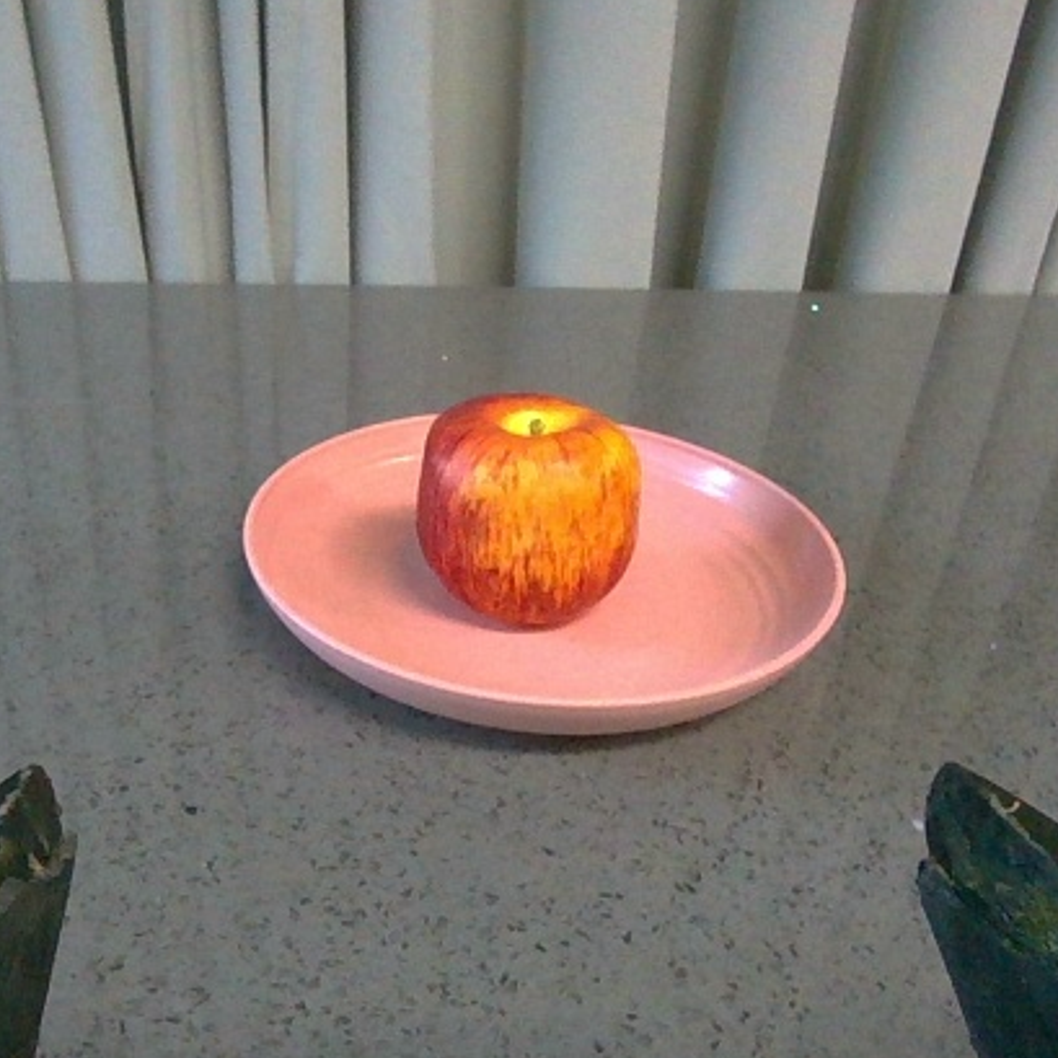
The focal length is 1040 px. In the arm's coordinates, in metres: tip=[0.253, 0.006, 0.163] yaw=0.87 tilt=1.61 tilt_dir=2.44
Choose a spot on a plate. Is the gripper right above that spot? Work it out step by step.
Plate: at (723, 598)
Going straight down, the gripper lands: below the picture
Offset right in the picture ≈ 0.110 m
Offset up in the picture ≈ 0.223 m
Picture right, in the arm's axes = (cos(yaw), sin(yaw)) = (cos(0.87), sin(0.87)) = (0.645, 0.764)
Picture up, in the arm's axes = (-sin(yaw), cos(yaw)) = (-0.764, 0.645)
Move = offset right * picture right + offset up * picture up = 0.110 * (0.645, 0.764) + 0.223 * (-0.764, 0.645) = (-0.099, 0.228) m
New position = tip + move = (0.253, 0.006) + (-0.099, 0.228) = (0.154, 0.234) m
Distance to move = sqrt((-0.099)^2 + 0.228^2) = 0.249 m
Lined up (within 0.02 m)? 0.249 >= 0.02, so no
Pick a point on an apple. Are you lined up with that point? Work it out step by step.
Apple: at (529, 508)
Going straight down, the gripper lands: below the picture
Offset right in the picture ≈ 0.036 m
Offset up in the picture ≈ 0.190 m
Picture right, in the arm's axes = (cos(yaw), sin(yaw)) = (cos(0.87), sin(0.87)) = (0.645, 0.764)
Picture up, in the arm's axes = (-sin(yaw), cos(yaw)) = (-0.764, 0.645)
Move = offset right * picture right + offset up * picture up = 0.036 * (0.645, 0.764) + 0.190 * (-0.764, 0.645) = (-0.122, 0.150) m
New position = tip + move = (0.253, 0.006) + (-0.122, 0.150) = (0.131, 0.156) m
Distance to move = sqrt((-0.122)^2 + 0.150^2) = 0.193 m
Lined up (within 0.02 m)? 0.193 >= 0.02, so no
